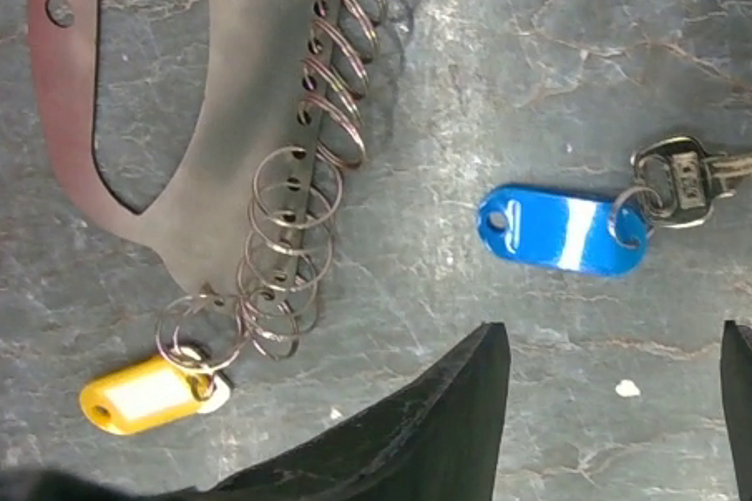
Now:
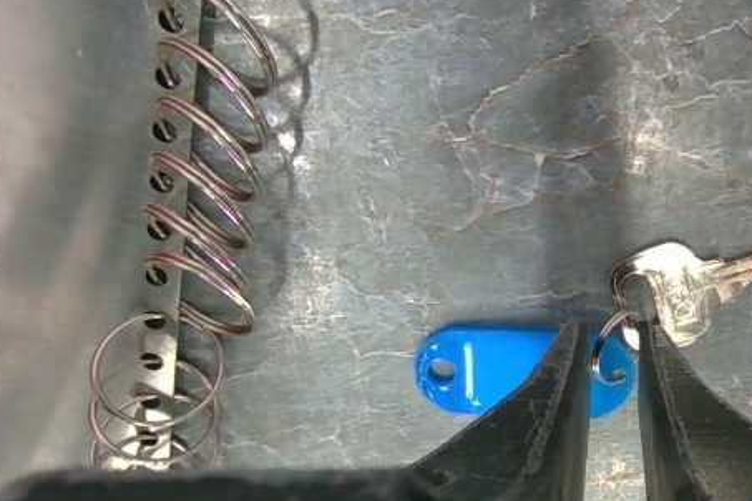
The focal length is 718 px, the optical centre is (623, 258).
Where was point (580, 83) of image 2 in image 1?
out of view
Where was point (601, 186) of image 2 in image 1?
[631, 81]
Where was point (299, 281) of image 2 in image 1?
[401, 136]
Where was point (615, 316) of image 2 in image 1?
[631, 189]
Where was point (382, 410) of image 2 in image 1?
[450, 250]
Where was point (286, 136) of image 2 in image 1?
[402, 22]
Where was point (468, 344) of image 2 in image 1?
[519, 202]
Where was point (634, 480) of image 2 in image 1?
[645, 346]
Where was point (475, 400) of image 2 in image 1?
[520, 250]
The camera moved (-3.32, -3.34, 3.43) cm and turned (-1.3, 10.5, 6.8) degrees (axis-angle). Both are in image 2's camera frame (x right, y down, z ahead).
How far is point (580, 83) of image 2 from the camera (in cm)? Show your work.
In image 1: out of view, so can't triangulate
Depth by eye ~ 13.9 cm
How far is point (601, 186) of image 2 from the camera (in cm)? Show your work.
In image 1: (631, 81)
Lens distortion: small
Without the rotation = (631, 81) rotated by (1.3, -10.5, -6.8) degrees = (475, 69)
Shift in x = 475 - 601 = -126 px
Pixels from centre = 475 - 623 = -148 px
Depth = (focal length * move right - pixels from centre * move ahead) / shift = (718 * (-3.32) - (-148) * 3.43) / (-126) = (-2383.76 - (-507.64)) / (-126) = -1876.12 / (-126) = 14.9 cm
